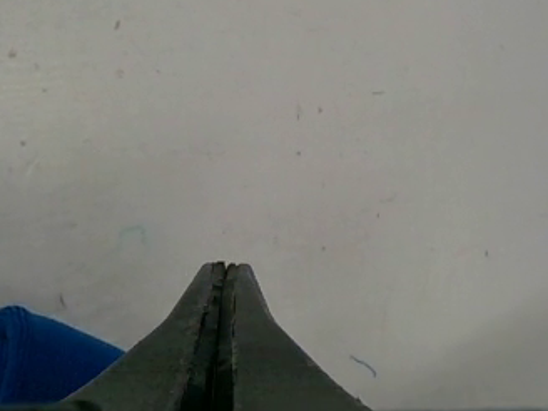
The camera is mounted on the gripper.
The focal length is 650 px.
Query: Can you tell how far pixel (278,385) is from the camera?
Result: 8.2 cm
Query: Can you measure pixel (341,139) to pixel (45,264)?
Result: 16.5 cm
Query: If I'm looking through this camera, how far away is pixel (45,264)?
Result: 22.7 cm
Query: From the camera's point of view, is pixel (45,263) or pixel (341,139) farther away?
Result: Pixel (341,139)
